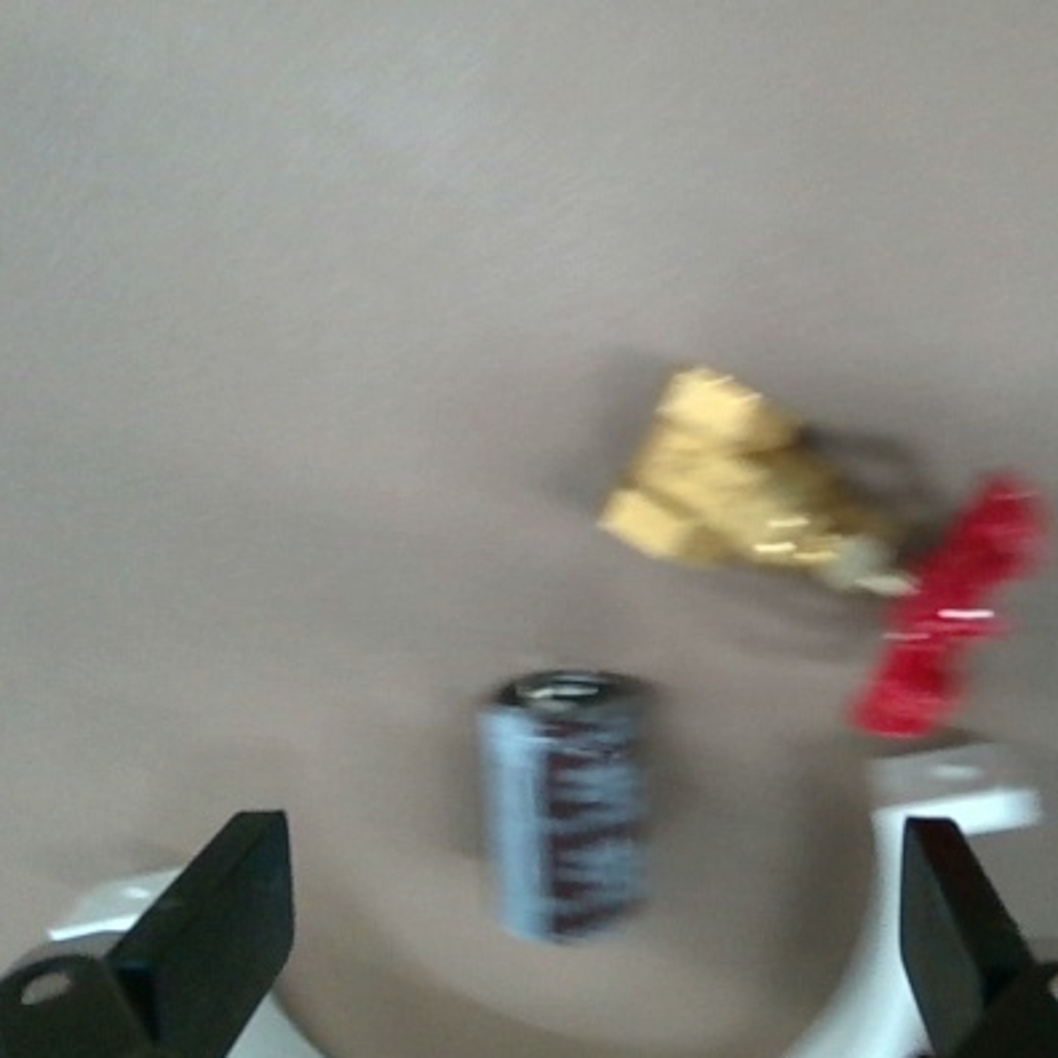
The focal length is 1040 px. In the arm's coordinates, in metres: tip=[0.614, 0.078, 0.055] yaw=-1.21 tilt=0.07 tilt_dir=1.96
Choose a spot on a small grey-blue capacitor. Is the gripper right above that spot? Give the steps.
Small grey-blue capacitor: at (573, 805)
Going straight down, the gripper lands at: (624, 771)
Offset right in the picture ~ -0.010 m
Offset up in the picture ~ -0.005 m
Picture right, in the arm's axes = (cos(yaw), sin(yaw)) = (cos(-1.21), sin(-1.21)) = (0.353, -0.936)
Picture up, in the arm's axes = (-sin(yaw), cos(yaw)) = (0.936, 0.353)
Move = offset right * picture right + offset up * picture up = -0.010 * (0.353, -0.936) + (-0.005) * (0.936, 0.353) = (-0.008, 0.008) m
Target = tip + move = (0.614, 0.078) + (-0.008, 0.008) = (0.606, 0.086) m
Length of the move = sqrt((-0.008)**2 + 0.008**2) = 0.011 m
Lined up (within 0.02 m)? 0.011 < 0.02, so yes
